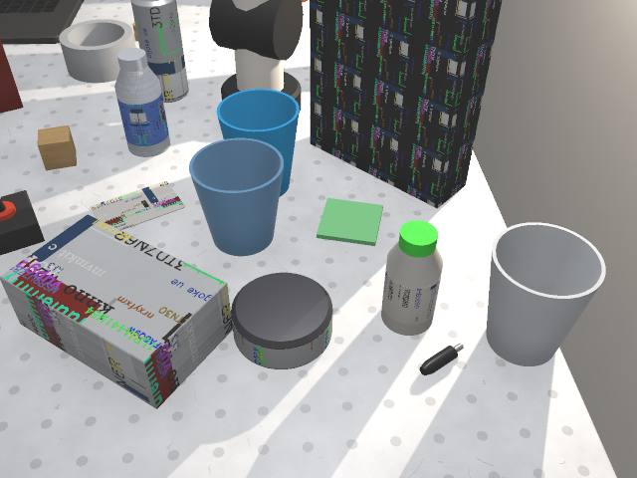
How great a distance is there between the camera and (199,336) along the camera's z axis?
519 millimetres

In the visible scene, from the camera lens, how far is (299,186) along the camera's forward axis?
719 millimetres

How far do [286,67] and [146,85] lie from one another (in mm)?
272

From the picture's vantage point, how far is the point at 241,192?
1.861ft

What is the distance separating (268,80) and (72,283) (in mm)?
370

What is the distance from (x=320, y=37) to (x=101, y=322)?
37.1 cm

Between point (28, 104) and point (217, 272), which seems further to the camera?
point (28, 104)

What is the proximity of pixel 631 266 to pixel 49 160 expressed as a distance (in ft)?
2.978

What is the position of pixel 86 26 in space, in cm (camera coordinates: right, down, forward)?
(-32.8, -30.0, 91.8)

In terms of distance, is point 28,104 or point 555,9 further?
point 555,9

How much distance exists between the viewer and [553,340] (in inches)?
20.07

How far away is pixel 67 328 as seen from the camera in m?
0.510

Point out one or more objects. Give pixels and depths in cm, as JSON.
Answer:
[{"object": "block", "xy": [57, 147], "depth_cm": 72.4}]

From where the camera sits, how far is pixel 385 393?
0.518m

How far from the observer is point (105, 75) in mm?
884

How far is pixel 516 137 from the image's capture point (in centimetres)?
158.0

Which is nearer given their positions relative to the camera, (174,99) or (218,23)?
(218,23)

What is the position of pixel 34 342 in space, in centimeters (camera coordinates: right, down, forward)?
(-24.2, 8.8, 55.4)
